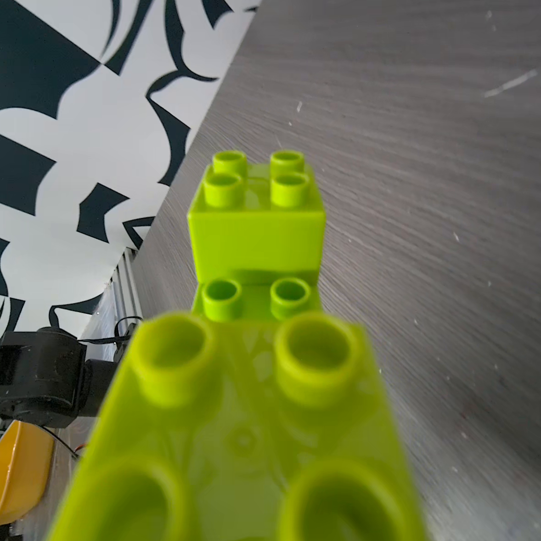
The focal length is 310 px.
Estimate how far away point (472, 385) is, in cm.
15.0
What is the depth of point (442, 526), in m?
0.144
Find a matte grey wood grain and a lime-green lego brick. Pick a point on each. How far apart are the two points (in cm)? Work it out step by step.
Matte grey wood grain: at (515, 200), depth ~ 15.9 cm
Lime-green lego brick: at (256, 242), depth ~ 7.8 cm
Difference across the image ~ 13.5 cm
Depth difference = 15.9 - 7.8 = 8.1 cm
Total distance = sqrt(difference across the image**2 + depth difference**2) = sqrt(13.5**2 + 8.1**2) = 15.7 cm
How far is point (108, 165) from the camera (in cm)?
56.6
